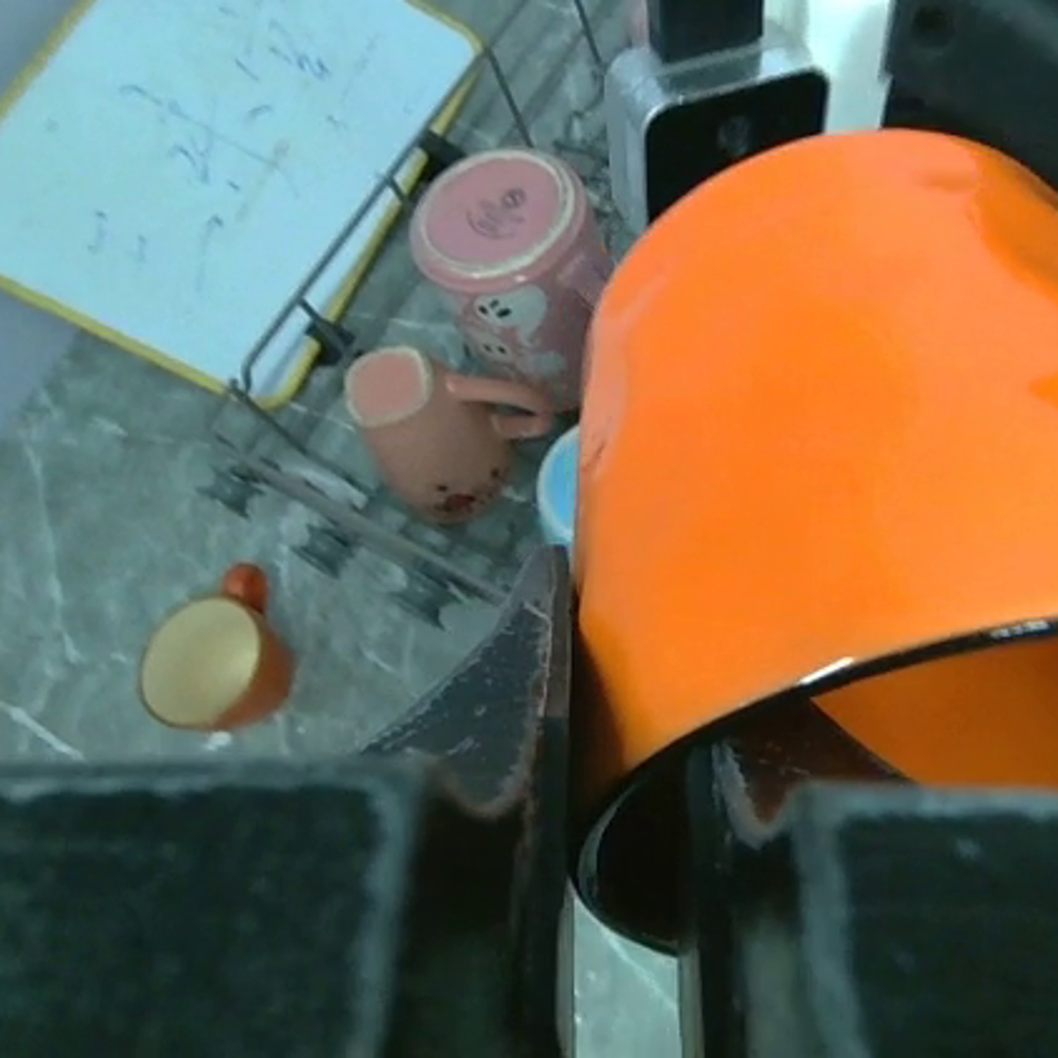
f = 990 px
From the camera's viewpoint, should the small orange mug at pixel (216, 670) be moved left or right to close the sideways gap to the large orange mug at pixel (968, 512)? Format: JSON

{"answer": "right"}

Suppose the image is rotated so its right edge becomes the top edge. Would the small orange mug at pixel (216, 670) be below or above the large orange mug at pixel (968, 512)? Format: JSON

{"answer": "below"}

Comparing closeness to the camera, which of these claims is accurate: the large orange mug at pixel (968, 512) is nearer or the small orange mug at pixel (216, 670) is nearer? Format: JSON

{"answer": "the large orange mug is nearer"}

